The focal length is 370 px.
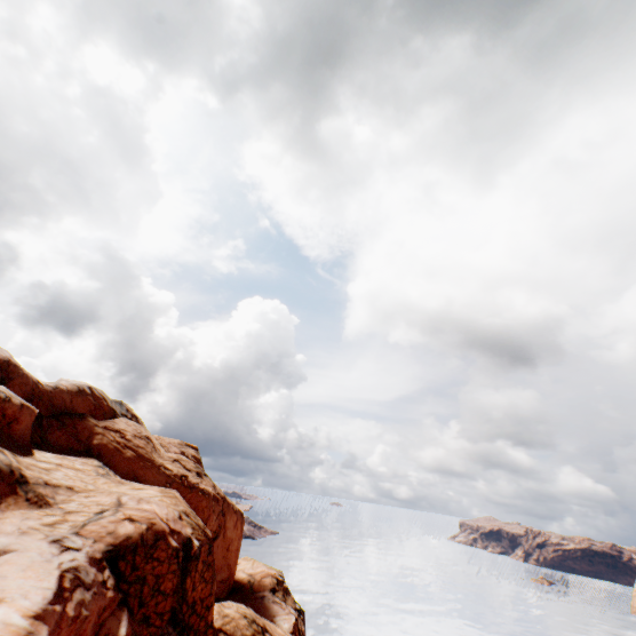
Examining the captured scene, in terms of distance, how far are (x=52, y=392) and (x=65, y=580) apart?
59.7 feet

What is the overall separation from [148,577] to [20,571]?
4.79 meters

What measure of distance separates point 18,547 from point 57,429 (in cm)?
1393

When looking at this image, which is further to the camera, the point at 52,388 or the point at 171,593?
the point at 52,388

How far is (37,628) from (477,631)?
99262mm

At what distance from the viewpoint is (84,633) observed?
11047 millimetres

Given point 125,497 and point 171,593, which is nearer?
point 171,593

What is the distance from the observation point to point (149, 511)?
17198mm

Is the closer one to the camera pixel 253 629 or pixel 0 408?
pixel 0 408

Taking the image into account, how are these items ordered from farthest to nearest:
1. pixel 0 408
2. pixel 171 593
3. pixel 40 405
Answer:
1. pixel 40 405
2. pixel 0 408
3. pixel 171 593

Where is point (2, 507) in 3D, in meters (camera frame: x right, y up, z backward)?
(-13.20, -7.98, -14.34)

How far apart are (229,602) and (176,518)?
10.7 m

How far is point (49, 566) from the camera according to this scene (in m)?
12.0

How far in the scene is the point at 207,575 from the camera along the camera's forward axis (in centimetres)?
1833

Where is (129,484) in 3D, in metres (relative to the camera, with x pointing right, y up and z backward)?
(-11.63, -10.34, -21.59)

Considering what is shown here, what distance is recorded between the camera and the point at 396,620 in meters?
77.4

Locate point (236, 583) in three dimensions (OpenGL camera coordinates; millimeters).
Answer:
(-8919, -28866, -38169)

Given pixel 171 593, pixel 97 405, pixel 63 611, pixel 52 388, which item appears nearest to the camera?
pixel 63 611

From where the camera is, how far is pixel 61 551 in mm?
12991

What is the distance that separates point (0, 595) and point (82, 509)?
6224 mm

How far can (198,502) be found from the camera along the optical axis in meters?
30.0

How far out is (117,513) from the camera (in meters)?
16.5

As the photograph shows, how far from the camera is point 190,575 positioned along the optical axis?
17.1m
